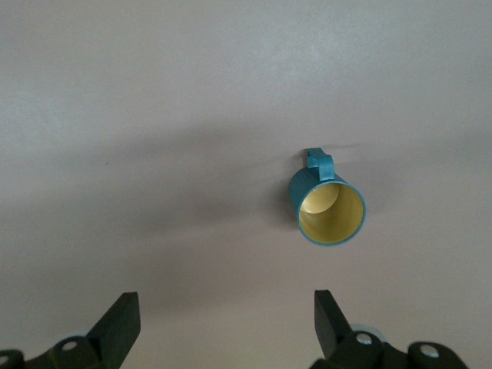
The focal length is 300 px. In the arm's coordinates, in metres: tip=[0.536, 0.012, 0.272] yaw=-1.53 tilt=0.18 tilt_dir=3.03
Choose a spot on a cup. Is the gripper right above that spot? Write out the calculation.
Cup: at (327, 206)
Where the gripper would land: (243, 171)
Gap right in the image ≈ 0.124 m
Gap up in the image ≈ -0.053 m
Image right, in the arm's axes = (cos(yaw), sin(yaw)) = (cos(-1.53), sin(-1.53)) = (0.041, -0.999)
Image up, in the arm's axes = (-sin(yaw), cos(yaw)) = (0.999, 0.041)
Move = gap right × image right + gap up × image up = 0.124 × (0.041, -0.999) + (-0.053) × (0.999, 0.041) = (-0.048, -0.126) m
New position = tip + move = (0.536, 0.012) + (-0.048, -0.126) = (0.488, -0.114) m
Length of the move = √((-0.048)² + (-0.126)²) = 0.135 m
Lined up (within 0.02 m)? 0.135 ≥ 0.02, so no
